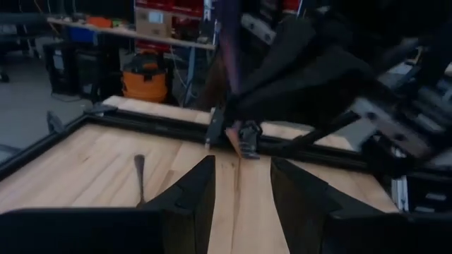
I need the approach-axis distance from the fingertips to the slim dark grey metal utensil located at (138, 159). In meters, please. A rough figure will do.
Answer: Approximately 0.33 metres.
The slim dark grey metal utensil located at (138, 159), left or right of the fingertips, and how much in meters? A rough figure will do.
Answer: 0.20 metres left.
